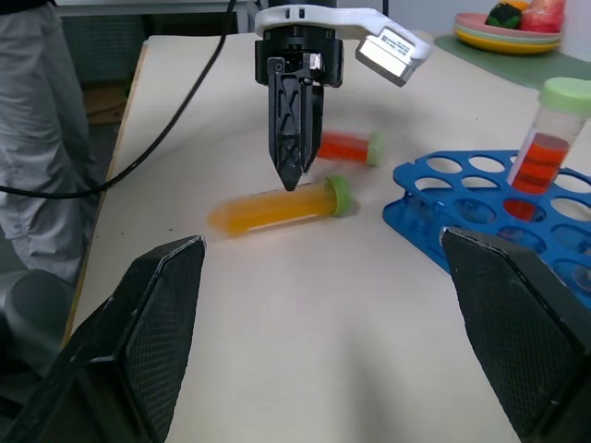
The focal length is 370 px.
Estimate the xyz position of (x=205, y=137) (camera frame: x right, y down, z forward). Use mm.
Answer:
(-92, -90, 393)

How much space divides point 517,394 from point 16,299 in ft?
1.39

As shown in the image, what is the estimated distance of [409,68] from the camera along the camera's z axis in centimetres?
23.2

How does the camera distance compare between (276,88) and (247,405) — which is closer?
(247,405)

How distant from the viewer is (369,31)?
0.23 m

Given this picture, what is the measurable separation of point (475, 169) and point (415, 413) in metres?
0.19

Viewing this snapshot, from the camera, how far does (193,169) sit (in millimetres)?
346

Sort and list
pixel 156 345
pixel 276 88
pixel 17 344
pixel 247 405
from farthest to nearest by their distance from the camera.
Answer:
pixel 17 344, pixel 276 88, pixel 247 405, pixel 156 345

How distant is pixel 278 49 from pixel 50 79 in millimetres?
927

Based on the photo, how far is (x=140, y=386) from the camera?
0.06 metres

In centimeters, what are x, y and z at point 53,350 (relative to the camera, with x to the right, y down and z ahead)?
(-24.2, 13.3, 36.6)

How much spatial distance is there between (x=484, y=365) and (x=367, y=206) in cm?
23.9

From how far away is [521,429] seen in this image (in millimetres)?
67

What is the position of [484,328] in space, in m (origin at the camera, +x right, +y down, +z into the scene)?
(0.042, 0.024, 0.079)

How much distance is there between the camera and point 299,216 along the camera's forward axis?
0.28 m

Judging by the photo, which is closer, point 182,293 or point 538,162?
point 182,293

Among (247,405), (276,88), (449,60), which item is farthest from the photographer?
(449,60)

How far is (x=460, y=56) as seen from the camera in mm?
675

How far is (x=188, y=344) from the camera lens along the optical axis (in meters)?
0.08

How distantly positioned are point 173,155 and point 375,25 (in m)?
0.23

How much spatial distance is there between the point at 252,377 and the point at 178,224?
141mm

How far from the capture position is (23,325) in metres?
0.35

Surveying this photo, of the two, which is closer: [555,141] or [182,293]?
[182,293]
